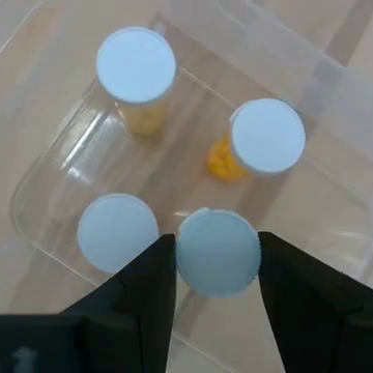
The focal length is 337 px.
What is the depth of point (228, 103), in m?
0.181
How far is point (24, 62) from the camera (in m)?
0.170
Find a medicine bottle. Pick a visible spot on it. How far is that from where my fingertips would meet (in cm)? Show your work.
Where the fingertips would meet: pixel (215, 248), depth ≈ 11.0 cm
Medicine bottle: pixel (217, 252), depth ≈ 9.8 cm
Forward = object depth - fingertip depth = 9.8 - 11.0 = -1.2 cm
Right of the fingertips ≈ 0.0 cm
Down from the fingertips ≈ -0.1 cm
Straight-line distance = sqrt(forward^2 + right^2 + down^2) = sqrt((-1.2)^2 + 0.0^2 + (-0.1)^2) = 1.2 cm
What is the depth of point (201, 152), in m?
0.179
